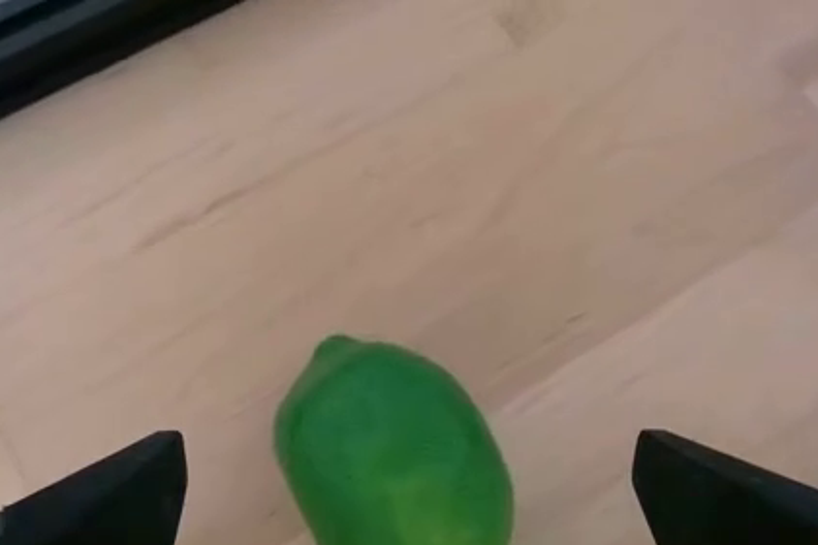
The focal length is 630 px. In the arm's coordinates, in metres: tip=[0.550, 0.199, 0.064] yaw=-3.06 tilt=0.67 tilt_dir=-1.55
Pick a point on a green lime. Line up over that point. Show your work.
Green lime: at (394, 481)
Spot straight below the gripper: (400, 473)
Offset right in the picture ~ -0.001 m
Offset up in the picture ~ -0.001 m
Picture right, in the arm's axes = (cos(yaw), sin(yaw)) = (cos(-3.06), sin(-3.06)) = (-0.997, -0.082)
Picture up, in the arm's axes = (-sin(yaw), cos(yaw)) = (0.082, -0.997)
Move = offset right * picture right + offset up * picture up = -0.001 * (-0.997, -0.082) + (-0.001) * (0.082, -0.997) = (0.001, 0.001) m
Goal = tip + move = (0.550, 0.199) + (0.001, 0.001) = (0.551, 0.200) m
Length of the move = sqrt(0.001**2 + 0.001**2) = 0.001 m
Lined up to begin with (within 0.02 m)? 0.001 < 0.02, so yes
